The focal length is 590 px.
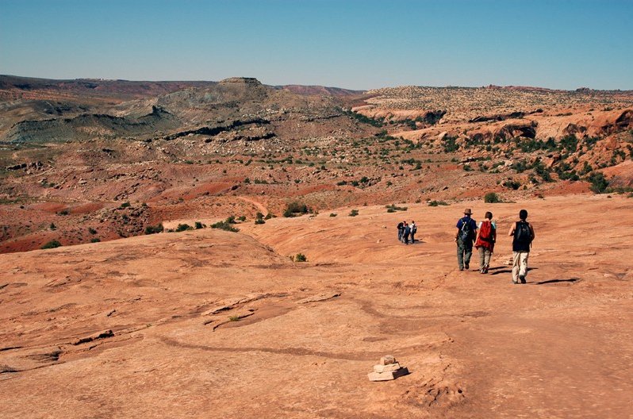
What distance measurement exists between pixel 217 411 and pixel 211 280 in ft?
36.1

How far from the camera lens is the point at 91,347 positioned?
453 inches

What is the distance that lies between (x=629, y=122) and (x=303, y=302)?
55591 mm

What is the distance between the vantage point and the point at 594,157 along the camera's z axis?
160ft

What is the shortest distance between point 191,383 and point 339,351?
244 cm

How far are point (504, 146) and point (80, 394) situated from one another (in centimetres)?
6668

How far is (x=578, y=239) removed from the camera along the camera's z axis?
21859 mm

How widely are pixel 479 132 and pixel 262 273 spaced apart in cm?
6384

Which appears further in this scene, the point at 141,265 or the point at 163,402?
the point at 141,265

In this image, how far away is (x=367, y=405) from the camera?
686 centimetres

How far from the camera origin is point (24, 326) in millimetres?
13789

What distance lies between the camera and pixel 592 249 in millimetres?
17719

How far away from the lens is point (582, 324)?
31.7 feet

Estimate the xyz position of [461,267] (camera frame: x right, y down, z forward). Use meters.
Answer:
(3.74, 1.50, 15.23)

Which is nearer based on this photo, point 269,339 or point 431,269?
point 269,339

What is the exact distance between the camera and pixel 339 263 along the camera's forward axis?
20.6m

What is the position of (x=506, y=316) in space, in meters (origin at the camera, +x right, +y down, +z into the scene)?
(3.43, 1.93, 10.66)

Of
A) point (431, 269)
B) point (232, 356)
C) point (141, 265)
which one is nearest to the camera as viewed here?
point (232, 356)

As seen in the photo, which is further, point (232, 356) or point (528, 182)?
point (528, 182)

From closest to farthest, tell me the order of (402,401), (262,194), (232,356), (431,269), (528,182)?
(402,401) < (232,356) < (431,269) < (528,182) < (262,194)

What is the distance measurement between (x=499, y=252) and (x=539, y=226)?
760cm

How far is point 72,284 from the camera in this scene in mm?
17297

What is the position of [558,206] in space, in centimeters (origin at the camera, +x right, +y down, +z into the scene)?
(1336, -15, 3266)
